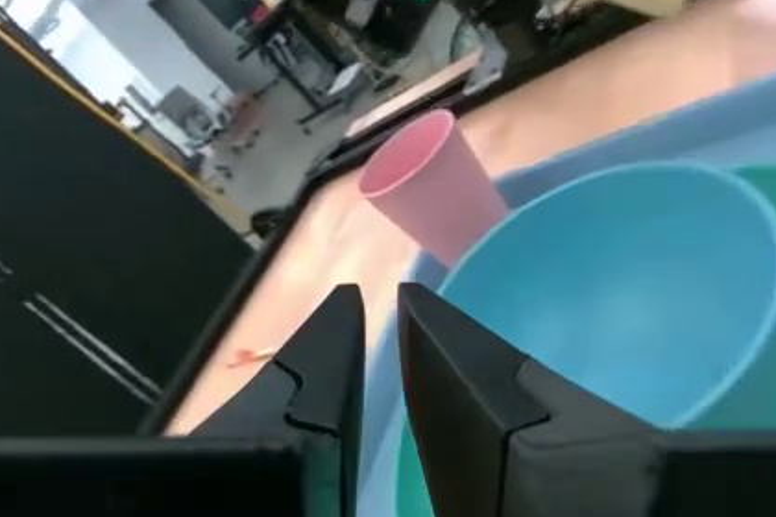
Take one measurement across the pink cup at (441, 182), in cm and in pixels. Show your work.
Actual size ≈ 6.9 cm
Edges: (397, 224), (473, 153)
Size in the image = √((473 − 397)² + (224 − 153)²) = 104 px
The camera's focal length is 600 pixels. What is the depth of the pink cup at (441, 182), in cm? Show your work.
Distance from the camera = focal length × actual size / size in the image = 600 × 6.9 / 104 = 39.8 cm
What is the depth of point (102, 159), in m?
2.640
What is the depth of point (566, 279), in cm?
29.5
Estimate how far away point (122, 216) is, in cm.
265.1
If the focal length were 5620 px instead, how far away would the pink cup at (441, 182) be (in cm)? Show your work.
Distance from the camera = focal length × actual size / size in the image = 5620 × 6.9 / 104 = 372.9 cm
